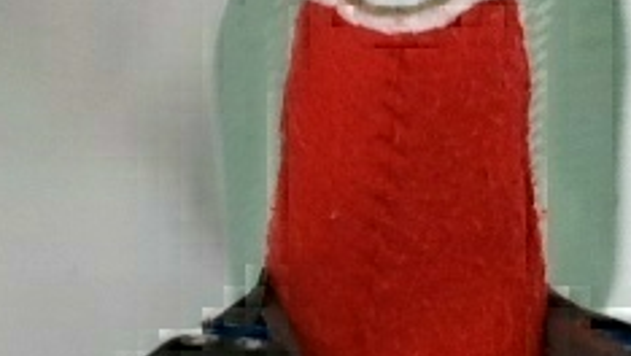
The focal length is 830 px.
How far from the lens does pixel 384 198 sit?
0.14 m

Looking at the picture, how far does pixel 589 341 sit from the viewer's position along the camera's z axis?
146 millimetres

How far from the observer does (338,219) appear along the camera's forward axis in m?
0.14

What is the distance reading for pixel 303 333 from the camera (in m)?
0.14

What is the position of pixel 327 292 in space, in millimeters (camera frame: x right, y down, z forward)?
(2, 20, 143)

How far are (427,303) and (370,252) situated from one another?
0.043ft

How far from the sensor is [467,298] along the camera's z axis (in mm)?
145

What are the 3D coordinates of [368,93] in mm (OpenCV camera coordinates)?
(9, -15, 143)

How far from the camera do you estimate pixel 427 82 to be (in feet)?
0.47

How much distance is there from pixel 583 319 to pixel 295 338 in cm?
5.3

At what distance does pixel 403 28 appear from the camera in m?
0.14

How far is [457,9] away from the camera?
0.476ft

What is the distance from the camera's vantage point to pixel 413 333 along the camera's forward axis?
0.471 ft

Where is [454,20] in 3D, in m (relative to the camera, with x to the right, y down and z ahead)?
(0.024, -0.027, 0.145)
